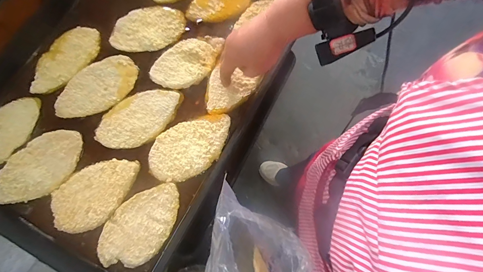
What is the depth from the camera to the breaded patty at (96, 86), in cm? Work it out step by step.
Edges: (56, 115), (134, 63)
Real size across the line of sight ≈ 15.9 cm
Apparent size = √((134 − 56)² + (115 − 63)²) = 94 px
Focal length ≈ 280 px
Distance from the camera = focal length × real size / apparent size = 280 × 15.9 / 94 = 47.4 cm
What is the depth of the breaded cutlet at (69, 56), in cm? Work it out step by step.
Edges: (29, 91), (99, 31)
Real size across the line of sight ≈ 15.9 cm
Apparent size = √((99 − 29)² + (91 − 31)²) = 92 px
Distance from the camera = focal length × real size / apparent size = 280 × 15.9 / 92 = 48.4 cm
